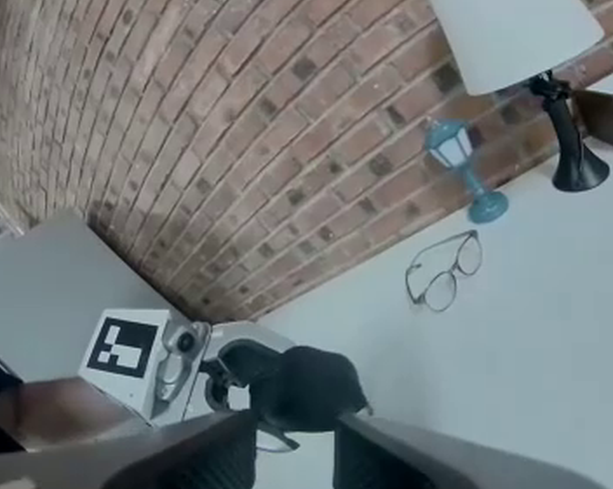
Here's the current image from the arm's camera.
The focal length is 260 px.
If you measured straight from the point at (150,63) to the case at pixel (309,385) with a ruler, what would you get?
71.9 cm

If you measured straight from the point at (148,328) to the point at (486,209) with a ruler, what would you get?
51.3 cm

If you measured straight from the point at (302,314) to the point at (375,267) with a ruler, what would you get?
22.6 cm

If you measured straight from the point at (105,140) to the point at (399,225) with a ruler, what would you get?
83.4 cm

Is the point at (399,225) more in the foreground than the case at pixel (309,385)?
Nope

How far into the scene is the point at (105,140), counting from the camera?
64.2 cm

What's the camera depth reading for the point at (148,328)?
20.0 cm

Seen from the camera, which is farther off, the point at (486,209) or the point at (302,314)?
The point at (302,314)

